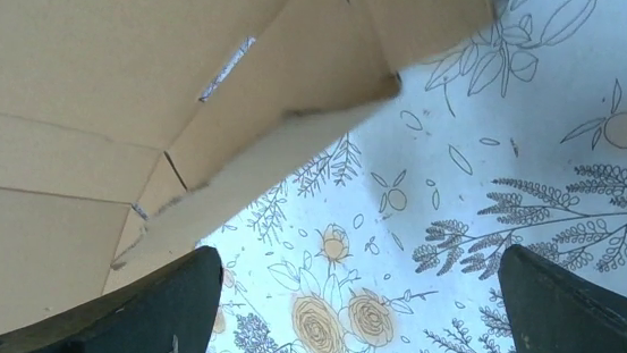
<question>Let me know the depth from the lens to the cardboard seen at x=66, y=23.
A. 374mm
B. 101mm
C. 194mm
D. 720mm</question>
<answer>C. 194mm</answer>
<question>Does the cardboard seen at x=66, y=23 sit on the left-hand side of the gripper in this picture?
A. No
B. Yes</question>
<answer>B. Yes</answer>
